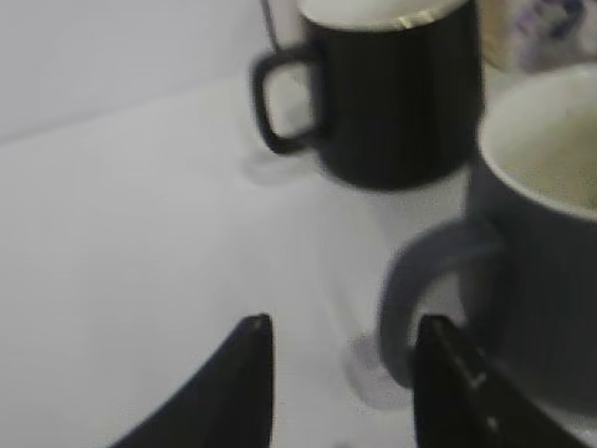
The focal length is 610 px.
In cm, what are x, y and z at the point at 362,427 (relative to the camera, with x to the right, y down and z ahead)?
(2.1, 6.7, 20.4)

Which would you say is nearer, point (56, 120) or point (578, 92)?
point (578, 92)

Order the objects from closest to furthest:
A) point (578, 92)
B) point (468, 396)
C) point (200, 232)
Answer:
point (468, 396) → point (578, 92) → point (200, 232)

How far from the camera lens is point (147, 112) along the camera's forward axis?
1.358ft

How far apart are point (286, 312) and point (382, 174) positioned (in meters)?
0.085

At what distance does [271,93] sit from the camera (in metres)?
0.402

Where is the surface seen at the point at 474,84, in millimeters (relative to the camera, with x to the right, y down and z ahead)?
(82, -65, 280)

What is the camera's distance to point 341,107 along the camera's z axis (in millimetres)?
279

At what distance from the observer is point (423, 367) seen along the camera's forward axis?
0.106 metres

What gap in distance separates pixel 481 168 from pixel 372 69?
3.84 inches

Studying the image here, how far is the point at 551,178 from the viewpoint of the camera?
21.6 centimetres

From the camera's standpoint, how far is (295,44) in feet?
0.903

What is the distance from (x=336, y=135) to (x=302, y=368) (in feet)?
0.381

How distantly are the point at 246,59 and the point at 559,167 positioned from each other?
0.268 meters

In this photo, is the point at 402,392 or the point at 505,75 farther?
the point at 505,75

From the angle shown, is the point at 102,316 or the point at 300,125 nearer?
the point at 102,316

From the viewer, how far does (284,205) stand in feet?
1.002

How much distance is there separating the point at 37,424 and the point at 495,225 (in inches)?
7.01

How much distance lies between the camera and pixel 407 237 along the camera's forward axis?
0.886 ft

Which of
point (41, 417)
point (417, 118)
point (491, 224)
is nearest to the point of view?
point (491, 224)

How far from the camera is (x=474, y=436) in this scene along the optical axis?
7.8 cm

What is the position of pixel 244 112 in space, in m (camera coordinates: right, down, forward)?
(-0.035, -0.071, 0.390)

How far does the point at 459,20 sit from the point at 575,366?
150 mm
